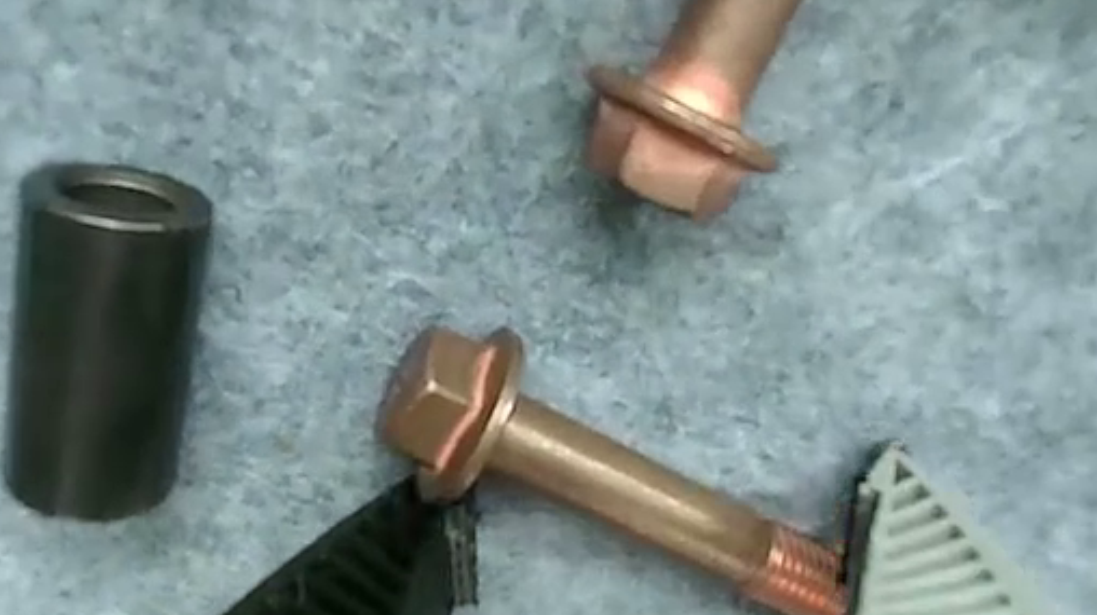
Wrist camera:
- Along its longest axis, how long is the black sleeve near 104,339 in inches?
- 1.4 inches
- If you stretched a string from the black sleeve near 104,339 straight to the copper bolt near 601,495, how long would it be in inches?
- 2.2 inches
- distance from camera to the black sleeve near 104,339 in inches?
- 3.7 inches
